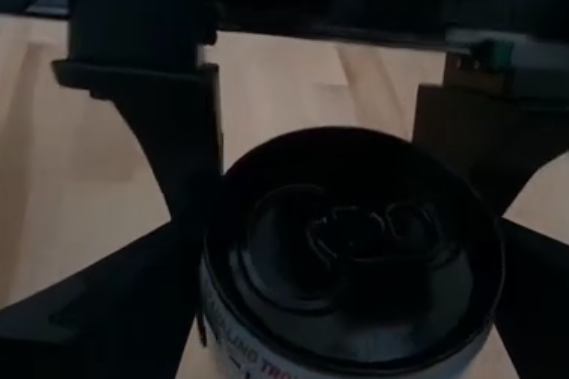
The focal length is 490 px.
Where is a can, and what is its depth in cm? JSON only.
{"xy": [352, 269], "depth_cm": 8.3}
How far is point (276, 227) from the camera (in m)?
0.09
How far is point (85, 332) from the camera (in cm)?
5.7
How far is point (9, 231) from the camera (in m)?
0.30
